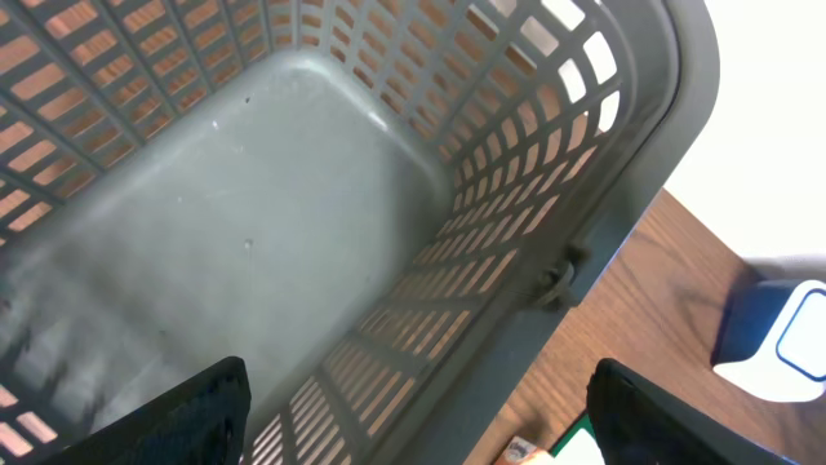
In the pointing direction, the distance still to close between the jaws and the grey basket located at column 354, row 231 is 0.277 m.
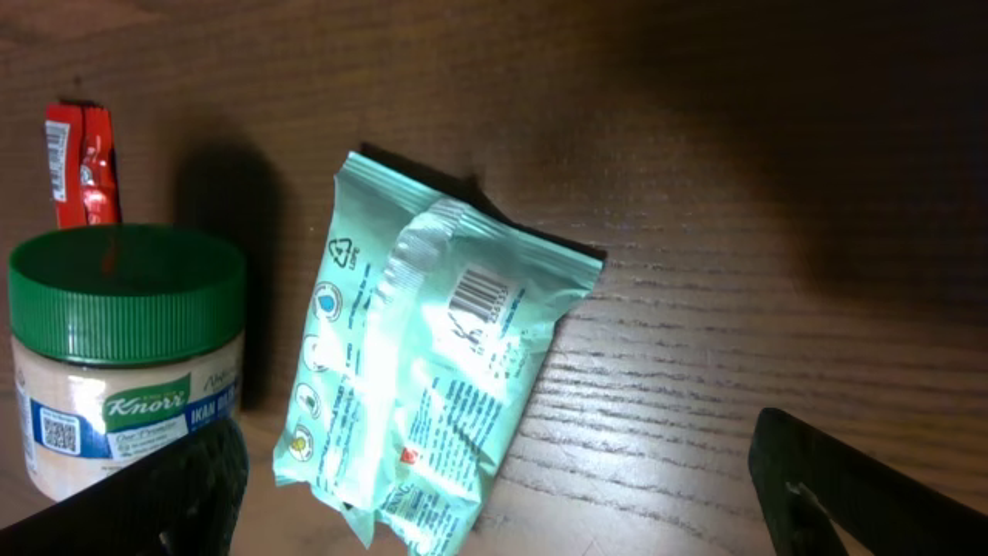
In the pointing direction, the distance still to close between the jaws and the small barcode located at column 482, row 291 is 0.053 m.
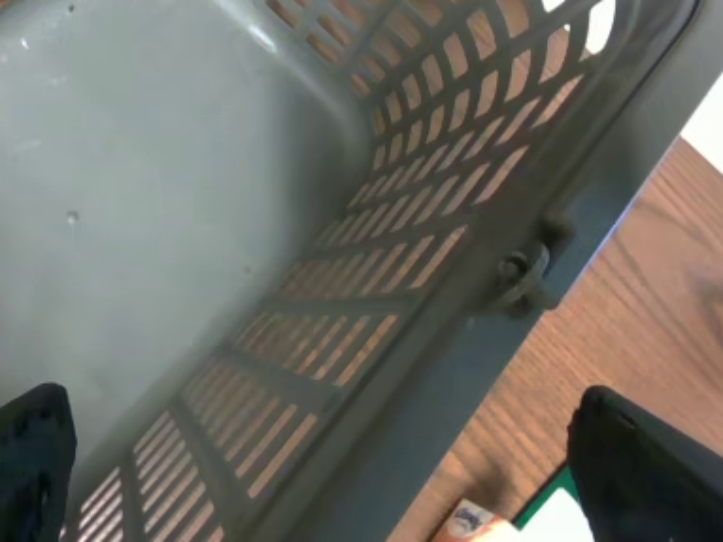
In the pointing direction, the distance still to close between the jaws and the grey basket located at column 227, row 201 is 0.277 m.
